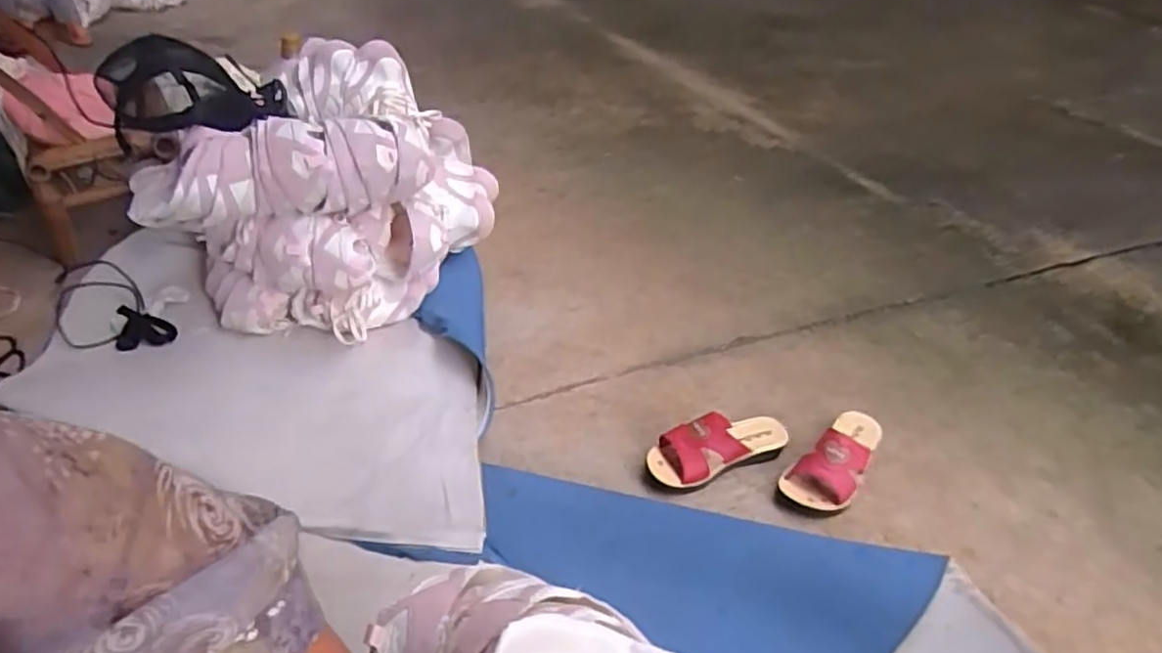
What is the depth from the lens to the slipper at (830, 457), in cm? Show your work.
Opposite edges: (877, 421), (796, 506)
Actual size parallel to the image plane: about 17.0 cm
Size in pixels = sqrt((877 - 796)^2 + (506 - 421)^2) = 117 px
Focal length: about 690 px
Depth = focal length * actual size / size in pixels = 690 * 17.0 / 117 = 100.3 cm
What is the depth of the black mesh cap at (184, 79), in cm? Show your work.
Opposite edges: (113, 127), (286, 90)
Actual size parallel to the image plane: about 27.8 cm
Size in pixels = sqrt((286 - 113)^2 + (127 - 90)^2) = 177 px
Depth = focal length * actual size / size in pixels = 690 * 27.8 / 177 = 108.4 cm
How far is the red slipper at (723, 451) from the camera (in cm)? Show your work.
Opposite edges: (650, 477), (782, 423)
Actual size parallel to the image plane: about 21.1 cm
Size in pixels = sqrt((782 - 650)^2 + (477 - 423)^2) = 143 px
Depth = focal length * actual size / size in pixels = 690 * 21.1 / 143 = 101.8 cm
